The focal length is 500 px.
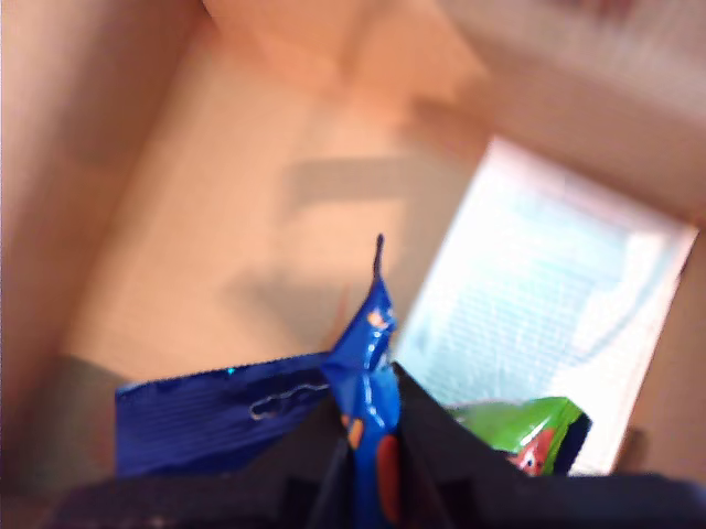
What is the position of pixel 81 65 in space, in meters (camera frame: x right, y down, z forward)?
(-0.087, -0.064, 0.155)

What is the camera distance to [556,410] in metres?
0.135

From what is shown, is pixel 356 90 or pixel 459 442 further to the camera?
pixel 356 90

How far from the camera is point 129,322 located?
202mm

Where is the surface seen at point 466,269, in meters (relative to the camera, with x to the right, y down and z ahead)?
(0.042, 0.000, 0.198)

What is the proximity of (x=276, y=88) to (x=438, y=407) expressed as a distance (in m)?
0.155

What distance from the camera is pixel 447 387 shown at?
0.636 feet

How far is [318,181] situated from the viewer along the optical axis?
0.204 meters

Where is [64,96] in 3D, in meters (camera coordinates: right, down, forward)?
(-0.091, -0.054, 0.154)

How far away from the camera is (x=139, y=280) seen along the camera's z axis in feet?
0.668

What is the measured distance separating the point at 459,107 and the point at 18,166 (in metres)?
0.145

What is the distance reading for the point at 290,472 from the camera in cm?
7.9

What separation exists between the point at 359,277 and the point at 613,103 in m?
0.105

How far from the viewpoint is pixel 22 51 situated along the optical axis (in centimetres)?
14.0

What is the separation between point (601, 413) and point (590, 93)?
0.385 ft

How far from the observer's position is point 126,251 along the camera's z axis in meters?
0.203

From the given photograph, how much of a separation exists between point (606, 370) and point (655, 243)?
5.4 cm

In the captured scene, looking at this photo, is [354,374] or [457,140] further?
[457,140]

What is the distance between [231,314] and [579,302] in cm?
13.8

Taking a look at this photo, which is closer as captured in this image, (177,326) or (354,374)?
(354,374)

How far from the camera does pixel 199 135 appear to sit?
0.207 m
